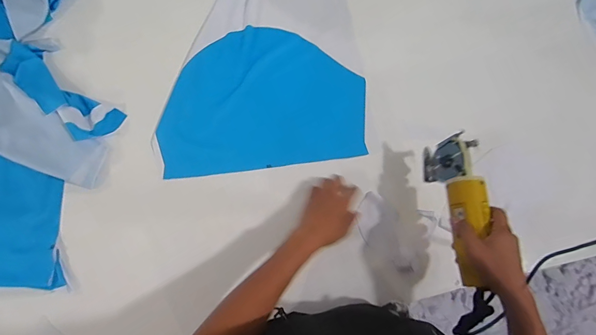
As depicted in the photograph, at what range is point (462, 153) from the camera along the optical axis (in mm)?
593

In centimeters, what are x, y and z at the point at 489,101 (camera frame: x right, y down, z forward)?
(60.4, -20.9, 112.4)

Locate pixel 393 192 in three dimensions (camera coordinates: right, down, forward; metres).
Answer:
(0.187, 0.049, 0.699)

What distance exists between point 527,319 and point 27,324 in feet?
2.574

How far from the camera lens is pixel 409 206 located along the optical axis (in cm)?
69.8

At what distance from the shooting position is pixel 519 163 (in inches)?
44.75

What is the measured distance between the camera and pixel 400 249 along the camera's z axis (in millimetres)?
671

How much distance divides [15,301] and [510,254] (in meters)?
0.807

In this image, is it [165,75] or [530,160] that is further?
[530,160]

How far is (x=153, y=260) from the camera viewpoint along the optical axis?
651mm

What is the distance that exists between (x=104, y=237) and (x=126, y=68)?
1.103 ft

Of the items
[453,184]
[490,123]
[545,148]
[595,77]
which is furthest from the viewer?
[490,123]

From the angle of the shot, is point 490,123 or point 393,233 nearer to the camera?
point 393,233

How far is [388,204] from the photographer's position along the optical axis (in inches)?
27.15

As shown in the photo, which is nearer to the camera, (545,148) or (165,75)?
(165,75)

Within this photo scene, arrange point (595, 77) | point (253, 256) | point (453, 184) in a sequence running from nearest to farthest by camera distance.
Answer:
point (453, 184) < point (253, 256) < point (595, 77)

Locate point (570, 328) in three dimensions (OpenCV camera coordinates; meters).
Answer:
(1.075, 0.635, 1.406)

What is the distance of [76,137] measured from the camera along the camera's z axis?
2.129ft

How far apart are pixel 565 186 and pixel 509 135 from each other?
0.211m

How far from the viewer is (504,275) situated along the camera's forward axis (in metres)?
0.501

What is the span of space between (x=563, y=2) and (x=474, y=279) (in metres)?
0.770

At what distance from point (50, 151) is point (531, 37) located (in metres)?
1.158

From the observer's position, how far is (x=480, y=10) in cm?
105.4
